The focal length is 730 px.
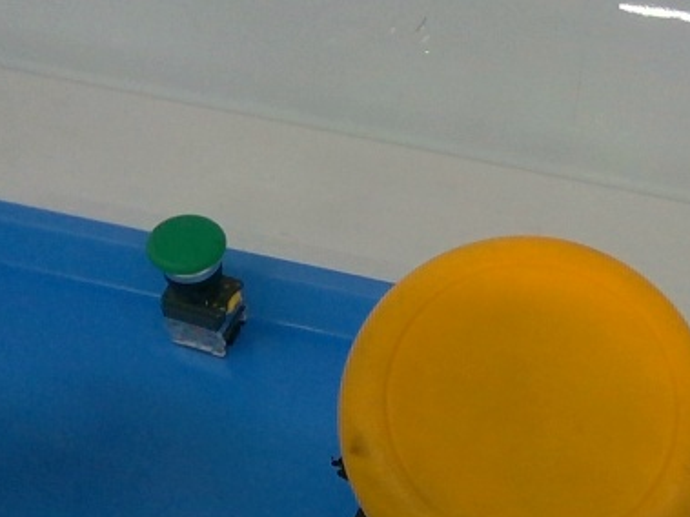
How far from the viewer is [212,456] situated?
362 mm

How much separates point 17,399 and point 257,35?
1.007ft

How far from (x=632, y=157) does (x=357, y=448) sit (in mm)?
504

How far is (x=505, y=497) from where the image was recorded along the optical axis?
0.207ft

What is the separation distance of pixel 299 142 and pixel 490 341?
0.484 metres

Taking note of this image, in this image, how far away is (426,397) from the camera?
0.068 m

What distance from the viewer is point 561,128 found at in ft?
1.719

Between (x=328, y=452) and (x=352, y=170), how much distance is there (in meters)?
0.227

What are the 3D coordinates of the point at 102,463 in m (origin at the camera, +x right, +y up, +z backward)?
(-0.118, -0.101, -0.362)

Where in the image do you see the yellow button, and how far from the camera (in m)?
(530, 421), 0.066 m

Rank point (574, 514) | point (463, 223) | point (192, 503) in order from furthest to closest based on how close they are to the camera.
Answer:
point (463, 223) > point (192, 503) > point (574, 514)

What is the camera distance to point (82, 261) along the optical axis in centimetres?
43.9

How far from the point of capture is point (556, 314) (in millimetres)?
70

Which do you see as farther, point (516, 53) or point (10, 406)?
point (516, 53)

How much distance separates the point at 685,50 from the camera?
48.1cm

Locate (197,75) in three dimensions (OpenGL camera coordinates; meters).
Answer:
(-0.110, 0.137, -0.585)

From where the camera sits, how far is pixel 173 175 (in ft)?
1.694

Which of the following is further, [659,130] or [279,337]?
[659,130]
